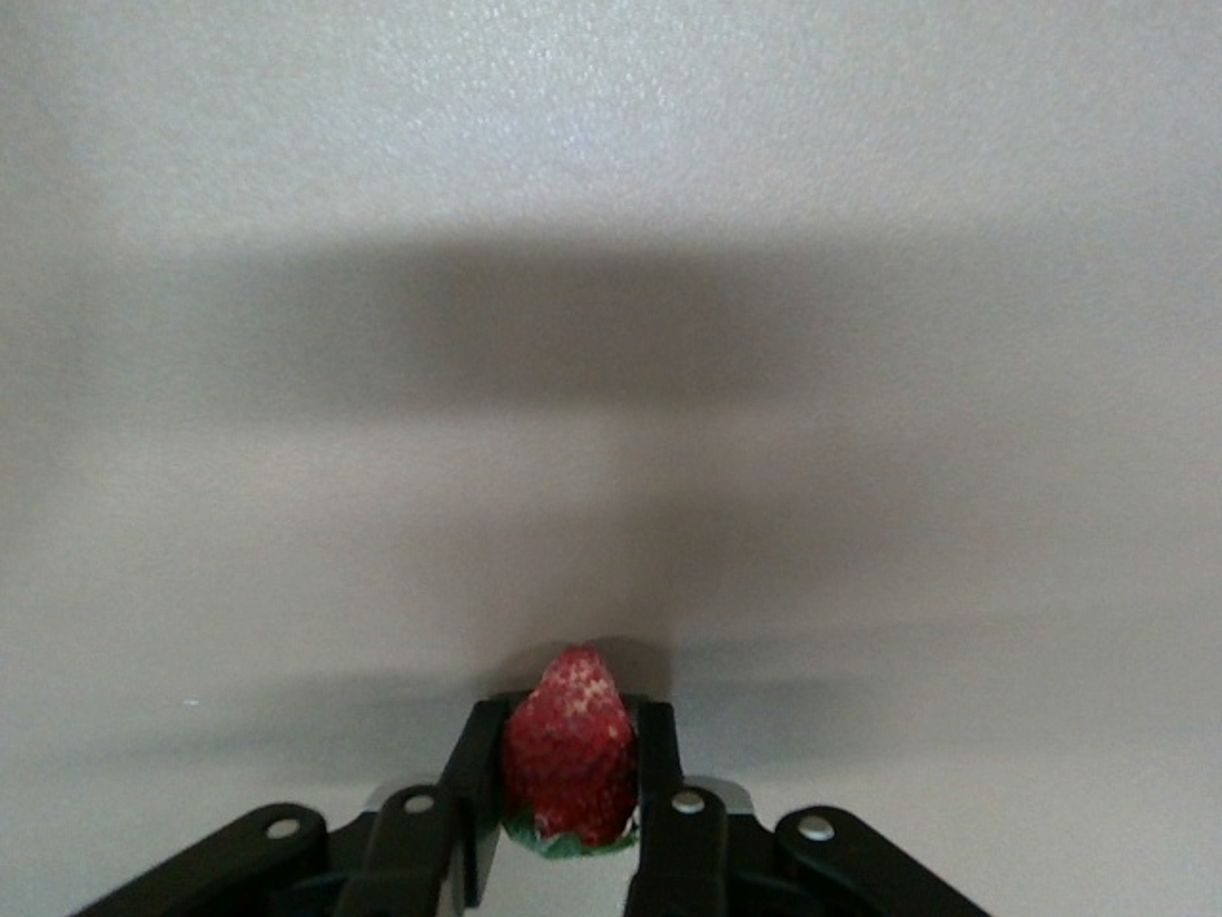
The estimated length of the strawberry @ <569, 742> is 0.04 metres.
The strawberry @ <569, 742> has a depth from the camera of 0.13 metres.
